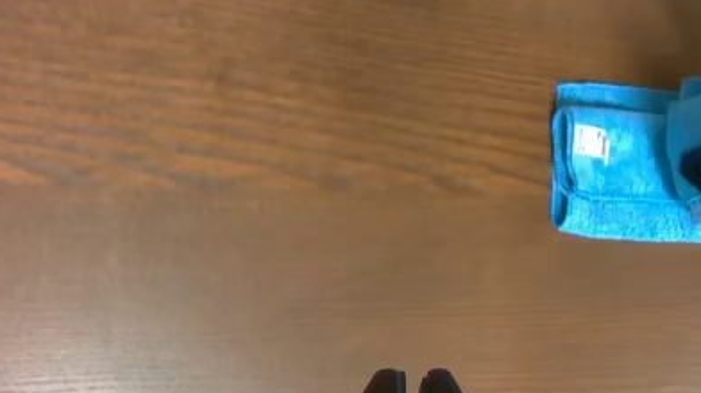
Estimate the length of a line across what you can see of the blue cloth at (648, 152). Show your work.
Physical span ≈ 12.3 cm
Edge pixels: (645, 239), (651, 89)
Span in the image = sqrt((651 - 645)^2 + (239 - 89)^2) = 150 px
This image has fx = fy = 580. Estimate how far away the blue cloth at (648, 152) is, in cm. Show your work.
Depth = focal length * physical span / span in the image = 580 * 12.3 / 150 = 47.6 cm
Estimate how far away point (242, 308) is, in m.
0.37
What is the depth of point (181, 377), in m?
0.35
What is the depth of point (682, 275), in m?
0.48
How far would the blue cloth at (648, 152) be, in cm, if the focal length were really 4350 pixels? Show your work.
Depth = focal length * physical span / span in the image = 4350 * 12.3 / 150 = 356.7 cm
